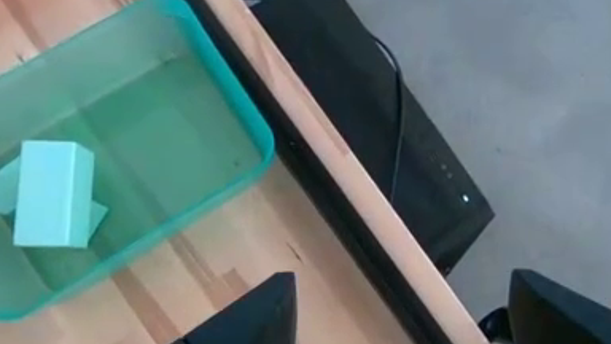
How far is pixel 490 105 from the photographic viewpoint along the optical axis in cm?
128.0

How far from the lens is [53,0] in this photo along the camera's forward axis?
1.325 ft

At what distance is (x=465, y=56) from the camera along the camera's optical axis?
1302mm

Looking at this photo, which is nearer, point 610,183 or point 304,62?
point 304,62

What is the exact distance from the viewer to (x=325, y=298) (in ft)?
1.197

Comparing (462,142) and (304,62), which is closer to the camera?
(304,62)

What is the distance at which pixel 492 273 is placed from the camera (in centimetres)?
120.3

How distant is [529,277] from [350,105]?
68.3 cm

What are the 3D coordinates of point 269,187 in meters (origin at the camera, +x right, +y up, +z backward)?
(-0.025, -0.011, -0.378)

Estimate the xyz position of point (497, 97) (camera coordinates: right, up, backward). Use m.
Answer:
(0.491, 0.189, -1.285)

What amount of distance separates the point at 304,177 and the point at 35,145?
16.7cm

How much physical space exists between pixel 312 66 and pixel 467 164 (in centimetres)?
62.8

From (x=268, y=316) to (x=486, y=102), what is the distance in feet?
4.267

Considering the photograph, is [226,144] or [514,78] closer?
[226,144]

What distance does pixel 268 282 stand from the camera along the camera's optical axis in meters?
0.101

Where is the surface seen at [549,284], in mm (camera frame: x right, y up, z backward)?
(46, -21, -92)

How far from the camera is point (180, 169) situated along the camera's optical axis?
378 millimetres

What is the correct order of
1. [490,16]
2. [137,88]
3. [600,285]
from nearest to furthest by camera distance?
[137,88], [600,285], [490,16]

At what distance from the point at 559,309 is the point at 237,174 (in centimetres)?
31.1

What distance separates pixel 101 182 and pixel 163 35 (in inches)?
4.35

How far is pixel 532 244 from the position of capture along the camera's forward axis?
1219mm

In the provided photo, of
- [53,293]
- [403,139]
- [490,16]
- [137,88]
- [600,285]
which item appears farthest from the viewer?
[490,16]

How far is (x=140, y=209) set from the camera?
37.2 centimetres
